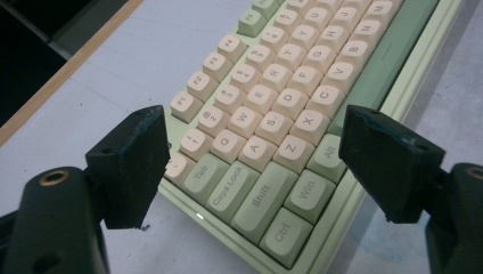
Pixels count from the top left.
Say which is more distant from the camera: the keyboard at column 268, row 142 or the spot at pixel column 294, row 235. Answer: keyboard at column 268, row 142
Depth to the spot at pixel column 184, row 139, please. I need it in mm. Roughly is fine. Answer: 156
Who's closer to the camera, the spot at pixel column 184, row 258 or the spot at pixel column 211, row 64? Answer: spot at pixel column 184, row 258
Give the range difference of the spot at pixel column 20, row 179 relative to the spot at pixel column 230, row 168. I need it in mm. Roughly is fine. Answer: 115
